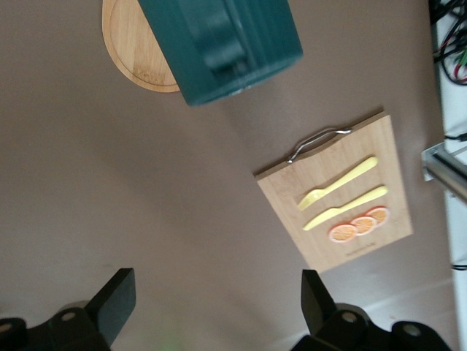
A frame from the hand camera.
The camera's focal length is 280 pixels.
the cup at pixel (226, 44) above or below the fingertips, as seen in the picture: above
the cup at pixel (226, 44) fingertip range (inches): 5
